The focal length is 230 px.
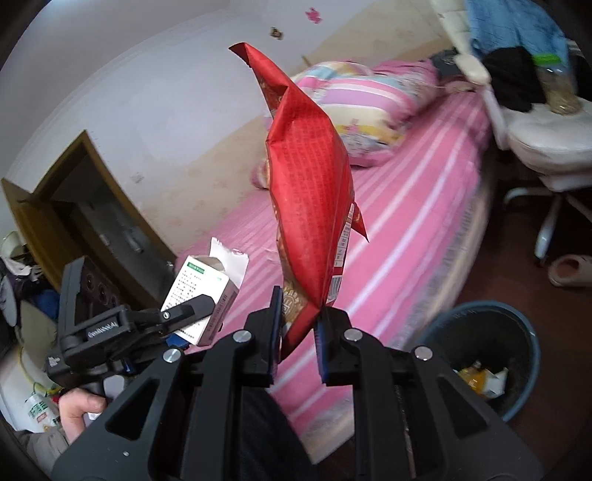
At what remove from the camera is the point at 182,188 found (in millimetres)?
1796

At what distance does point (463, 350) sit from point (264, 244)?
642 millimetres

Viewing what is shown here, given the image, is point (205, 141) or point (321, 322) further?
point (205, 141)

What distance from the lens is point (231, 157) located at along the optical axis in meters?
1.97

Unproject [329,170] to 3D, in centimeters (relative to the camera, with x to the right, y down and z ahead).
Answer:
(1.4, -2.9, 9.6)

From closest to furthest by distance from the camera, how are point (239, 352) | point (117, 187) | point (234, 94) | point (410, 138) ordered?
1. point (239, 352)
2. point (410, 138)
3. point (117, 187)
4. point (234, 94)

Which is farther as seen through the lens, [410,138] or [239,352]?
[410,138]

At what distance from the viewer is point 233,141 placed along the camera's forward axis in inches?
76.94

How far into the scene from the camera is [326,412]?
30.5 centimetres

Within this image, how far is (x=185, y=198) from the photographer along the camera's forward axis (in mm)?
1818

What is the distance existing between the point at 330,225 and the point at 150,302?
11.212ft

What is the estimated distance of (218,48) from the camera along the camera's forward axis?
65.99 inches

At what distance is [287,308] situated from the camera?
0.10 metres

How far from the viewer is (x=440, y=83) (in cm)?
81.9

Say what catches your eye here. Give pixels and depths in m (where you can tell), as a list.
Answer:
- blue bin [488,355]
- white chair [540,148]
- slipper [572,270]
- red snack bag [311,207]: 0.091 m
- wooden door [38,225]

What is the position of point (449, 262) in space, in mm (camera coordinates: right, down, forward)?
(379, 62, 475)

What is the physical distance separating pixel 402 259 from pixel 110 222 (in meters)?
4.29

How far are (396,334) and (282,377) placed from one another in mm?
226
